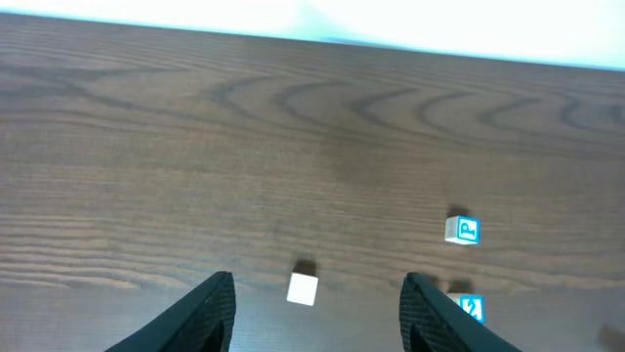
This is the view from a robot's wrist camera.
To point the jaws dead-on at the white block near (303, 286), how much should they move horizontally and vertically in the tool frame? 13 mm to the left, 199 mm down
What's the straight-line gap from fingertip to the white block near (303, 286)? 280 mm
